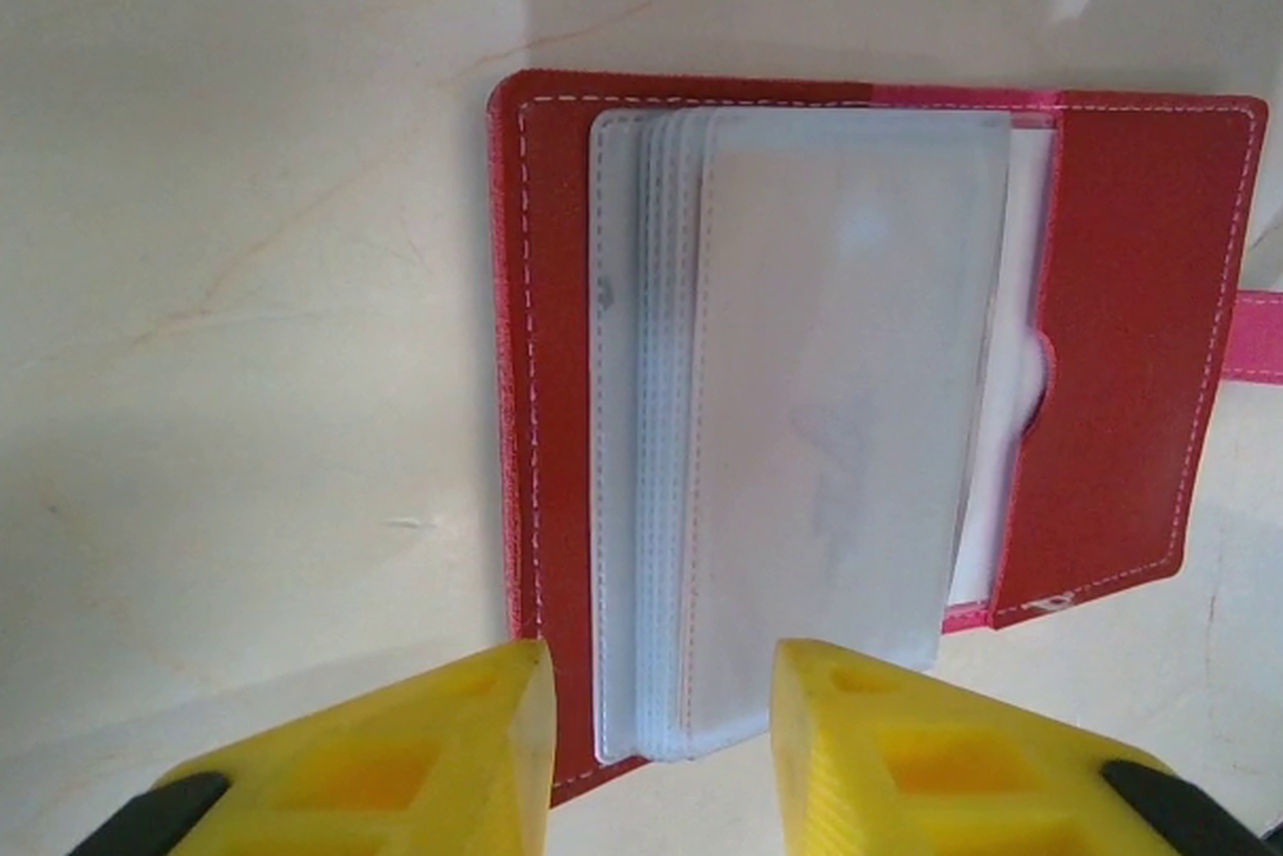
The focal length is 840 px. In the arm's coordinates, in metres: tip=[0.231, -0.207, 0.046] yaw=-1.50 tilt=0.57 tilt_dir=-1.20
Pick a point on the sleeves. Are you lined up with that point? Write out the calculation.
Sleeves: pixel (659, 712)
Going straight down, the gripper lands at: (574, 590)
Error right in the picture ≈ 0.010 m
Error up in the picture ≈ -0.022 m
Picture right, in the arm's axes = (cos(yaw), sin(yaw)) = (cos(-1.50), sin(-1.50)) = (0.071, -0.997)
Picture up, in the arm's axes = (-sin(yaw), cos(yaw)) = (0.997, 0.071)
Move = error right * picture right + error up * picture up = 0.010 * (0.071, -0.997) + (-0.022) * (0.997, 0.071) = (-0.021, -0.012) m
New position = tip + move = (0.231, -0.207) + (-0.021, -0.012) = (0.210, -0.219) m
Length of the move = sqrt((-0.021)^2 + (-0.012)^2) = 0.024 m
Lined up (within 0.02 m)? 0.024 >= 0.02, so no
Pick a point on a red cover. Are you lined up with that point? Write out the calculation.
Red cover: pixel (1125, 287)
Going straight down, the gripper lands at: (574, 590)
Error right in the picture ≈ 0.114 m
Error up in the picture ≈ 0.029 m
Picture right, in the arm's axes = (cos(yaw), sin(yaw)) = (cos(-1.50), sin(-1.50)) = (0.071, -0.997)
Picture up, in the arm's axes = (-sin(yaw), cos(yaw)) = (0.997, 0.071)
Move = error right * picture right + error up * picture up = 0.114 * (0.071, -0.997) + 0.029 * (0.997, 0.071) = (0.037, -0.112) m
New position = tip + move = (0.231, -0.207) + (0.037, -0.112) = (0.268, -0.319) m
Length of the move = sqrt(0.037^2 + (-0.112)^2) = 0.118 m
Lined up (within 0.02 m)? 0.118 >= 0.02, so no
